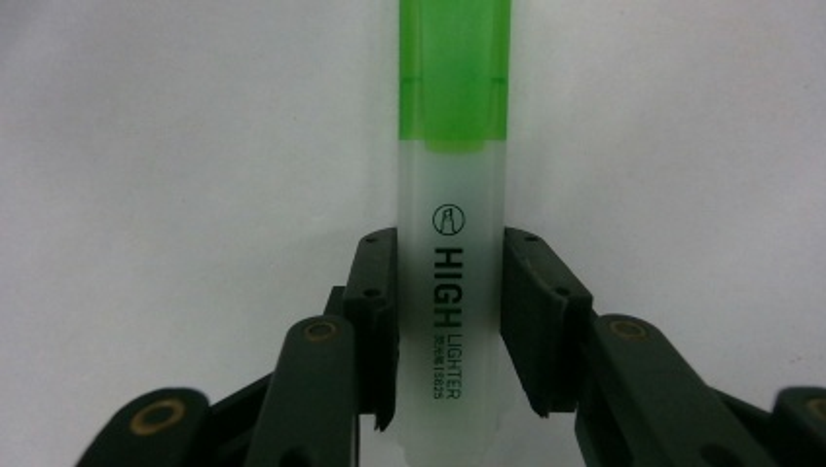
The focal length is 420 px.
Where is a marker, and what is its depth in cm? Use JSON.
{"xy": [454, 32], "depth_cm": 7.7}
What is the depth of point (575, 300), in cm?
7.2
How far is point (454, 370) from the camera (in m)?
0.09
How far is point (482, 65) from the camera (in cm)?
7.8
